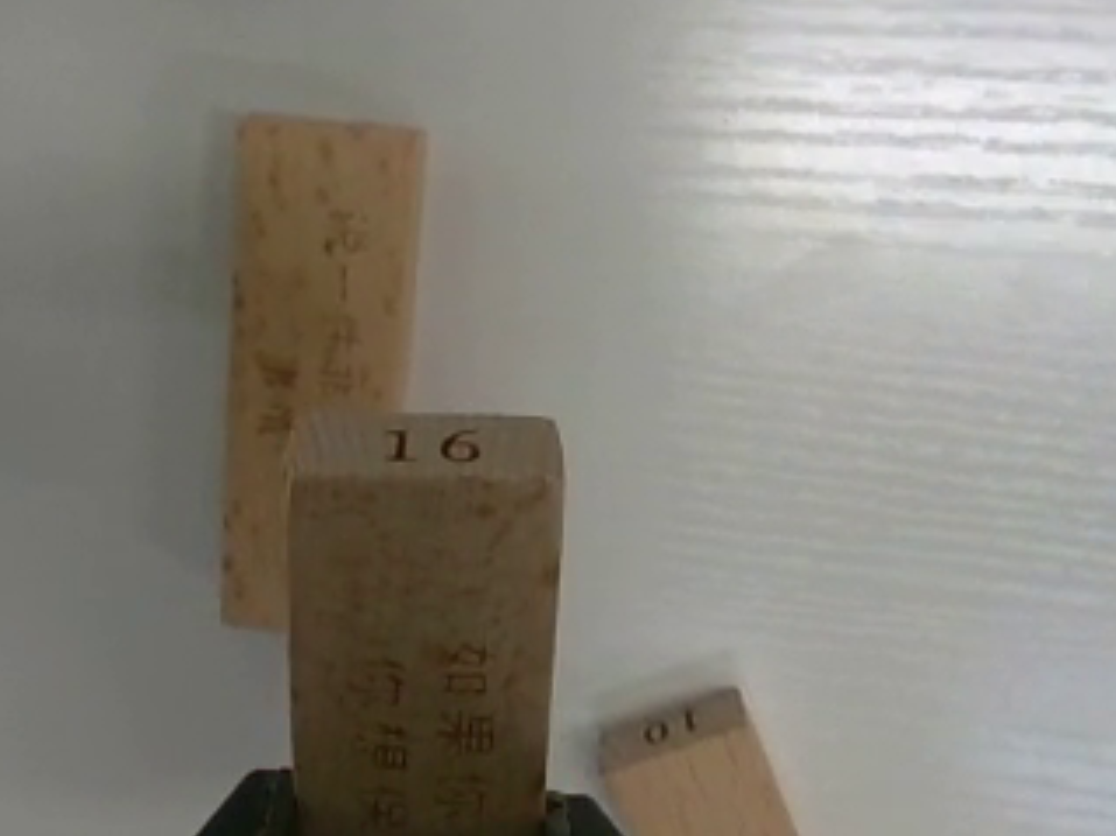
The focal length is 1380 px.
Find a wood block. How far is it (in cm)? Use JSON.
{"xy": [327, 187], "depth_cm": 18.9}
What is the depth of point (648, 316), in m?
0.202
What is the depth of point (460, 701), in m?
0.125
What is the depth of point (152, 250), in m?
0.205
